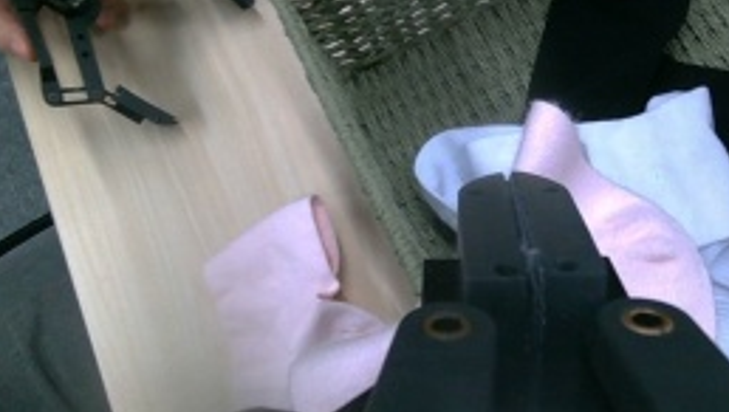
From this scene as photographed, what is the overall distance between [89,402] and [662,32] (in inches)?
18.23

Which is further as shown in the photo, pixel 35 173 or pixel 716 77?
pixel 35 173

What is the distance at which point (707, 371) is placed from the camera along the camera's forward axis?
0.060 meters

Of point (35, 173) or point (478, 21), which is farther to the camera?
point (35, 173)

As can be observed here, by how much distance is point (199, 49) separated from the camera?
43.2cm

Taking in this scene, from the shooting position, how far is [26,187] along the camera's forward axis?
128.1cm

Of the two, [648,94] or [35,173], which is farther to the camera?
[35,173]

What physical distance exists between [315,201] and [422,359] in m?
0.291

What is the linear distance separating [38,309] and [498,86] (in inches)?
14.66

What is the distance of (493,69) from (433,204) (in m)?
0.103

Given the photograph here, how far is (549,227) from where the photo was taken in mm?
89

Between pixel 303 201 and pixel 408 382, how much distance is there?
0.289 m

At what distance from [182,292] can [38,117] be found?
0.565 ft

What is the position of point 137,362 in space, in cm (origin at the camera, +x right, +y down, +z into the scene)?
(-12.9, 9.1, 38.1)

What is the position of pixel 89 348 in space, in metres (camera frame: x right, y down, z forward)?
(-0.195, 0.103, 0.478)

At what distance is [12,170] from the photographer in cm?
130.0

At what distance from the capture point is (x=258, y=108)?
407 millimetres

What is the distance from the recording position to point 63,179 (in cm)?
43.1

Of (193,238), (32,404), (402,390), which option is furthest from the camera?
(32,404)

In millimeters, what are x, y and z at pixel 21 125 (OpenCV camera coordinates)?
(-676, -162, 1328)

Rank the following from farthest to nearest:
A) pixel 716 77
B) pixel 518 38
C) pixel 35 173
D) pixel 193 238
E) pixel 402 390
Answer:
pixel 35 173
pixel 193 238
pixel 518 38
pixel 716 77
pixel 402 390

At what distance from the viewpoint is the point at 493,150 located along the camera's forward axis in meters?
0.307

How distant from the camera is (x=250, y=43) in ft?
1.386
